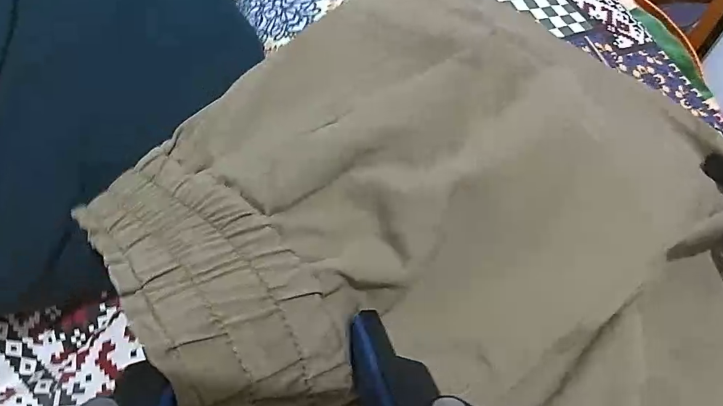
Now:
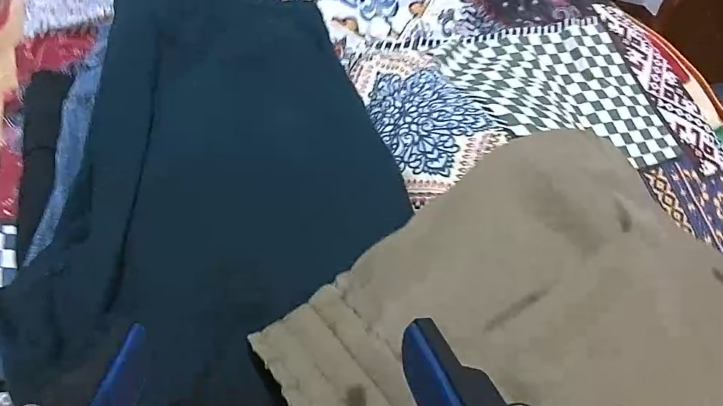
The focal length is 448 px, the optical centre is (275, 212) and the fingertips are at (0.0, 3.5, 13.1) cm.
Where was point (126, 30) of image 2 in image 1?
out of view
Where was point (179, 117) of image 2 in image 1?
[39, 15]
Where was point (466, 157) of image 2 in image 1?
[325, 14]
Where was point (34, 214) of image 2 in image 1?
out of view
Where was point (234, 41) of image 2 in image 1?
out of view
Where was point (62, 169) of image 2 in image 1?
out of view
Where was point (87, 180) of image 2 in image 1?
out of view
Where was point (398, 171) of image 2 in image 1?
[260, 42]
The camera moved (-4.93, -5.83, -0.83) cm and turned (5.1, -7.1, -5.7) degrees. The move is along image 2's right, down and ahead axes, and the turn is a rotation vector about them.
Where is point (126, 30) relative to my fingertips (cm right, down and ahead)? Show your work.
In image 1: out of view, so can't triangulate
Depth by eye ≈ 28.9 cm
Right of the camera ≈ -10.7 cm
Down from the camera ≈ -13.1 cm
From the fingertips = (right, down, depth) - fingertips = (-10.7, -13.1, 28.9) - (0.0, 3.5, 13.1) = (-10.7, -16.6, 15.8) cm
Between the fingers? no
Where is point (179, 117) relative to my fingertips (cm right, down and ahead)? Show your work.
In image 1: (39, 15)
Lens distortion: too large to triangulate
Depth by eye ≈ 28.1 cm
Right of the camera ≈ -6.2 cm
Down from the camera ≈ -6.2 cm
From the fingertips = (right, down, depth) - fingertips = (-6.2, -6.2, 28.1) - (0.0, 3.5, 13.1) = (-6.2, -9.7, 15.0) cm
Between the fingers? no
